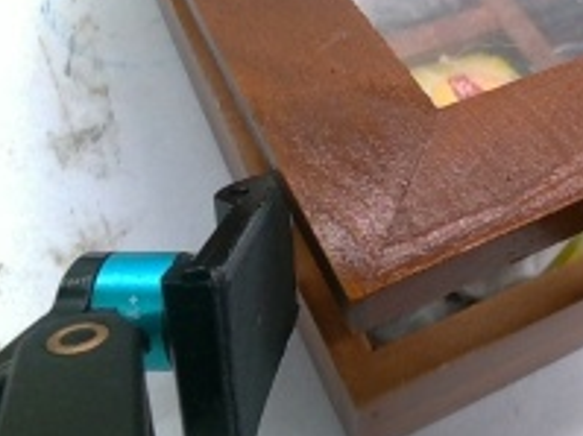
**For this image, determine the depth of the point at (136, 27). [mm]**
Approximately 215 mm.

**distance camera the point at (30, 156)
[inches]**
Maybe 7.6 in.

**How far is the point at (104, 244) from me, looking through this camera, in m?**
The depth is 0.177 m.

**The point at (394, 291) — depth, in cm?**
Looks like 7.5 cm.

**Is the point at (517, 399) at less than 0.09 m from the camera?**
nope

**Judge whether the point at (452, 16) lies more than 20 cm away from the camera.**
nope

